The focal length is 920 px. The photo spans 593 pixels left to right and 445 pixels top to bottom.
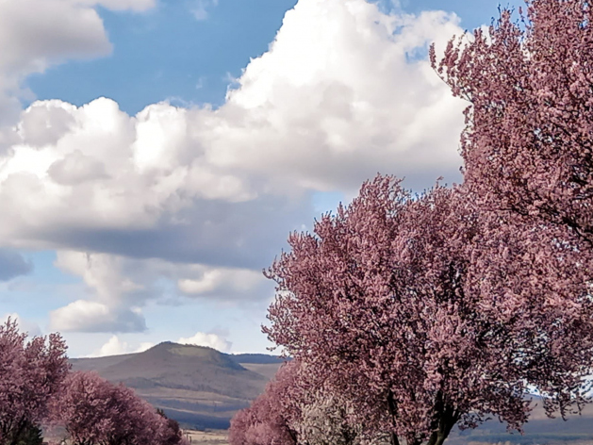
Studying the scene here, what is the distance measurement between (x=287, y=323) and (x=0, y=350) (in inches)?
967

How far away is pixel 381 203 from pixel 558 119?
48.6ft

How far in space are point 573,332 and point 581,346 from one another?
2.17ft

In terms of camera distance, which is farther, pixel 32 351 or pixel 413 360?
pixel 32 351

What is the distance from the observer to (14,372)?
183 feet

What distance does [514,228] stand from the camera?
14025 mm

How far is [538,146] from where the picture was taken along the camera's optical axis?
13.2m

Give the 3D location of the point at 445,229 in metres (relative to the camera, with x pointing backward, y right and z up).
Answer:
(-25.12, 4.01, -0.19)

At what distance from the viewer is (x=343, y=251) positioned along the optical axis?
27031 mm

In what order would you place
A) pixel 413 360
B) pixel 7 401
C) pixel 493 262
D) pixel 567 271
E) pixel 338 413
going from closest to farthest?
pixel 567 271 → pixel 493 262 → pixel 413 360 → pixel 338 413 → pixel 7 401

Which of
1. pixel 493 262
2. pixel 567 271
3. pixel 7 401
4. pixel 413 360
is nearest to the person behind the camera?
pixel 567 271

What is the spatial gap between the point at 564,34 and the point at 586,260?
10.3 feet

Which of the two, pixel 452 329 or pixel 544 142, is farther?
pixel 452 329

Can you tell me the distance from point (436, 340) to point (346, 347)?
3.38m

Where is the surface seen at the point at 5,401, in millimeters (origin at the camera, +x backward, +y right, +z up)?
(-55987, -17910, -10989)

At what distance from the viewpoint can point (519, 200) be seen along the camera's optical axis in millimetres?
13377

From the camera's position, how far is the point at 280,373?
248 ft

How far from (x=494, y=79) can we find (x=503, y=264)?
564cm

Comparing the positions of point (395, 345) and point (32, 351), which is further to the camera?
point (32, 351)

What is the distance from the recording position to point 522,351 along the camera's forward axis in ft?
81.8

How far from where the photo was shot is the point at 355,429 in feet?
141

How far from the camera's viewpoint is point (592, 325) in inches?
906

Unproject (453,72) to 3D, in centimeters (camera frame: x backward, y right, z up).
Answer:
(-1590, 268, 257)
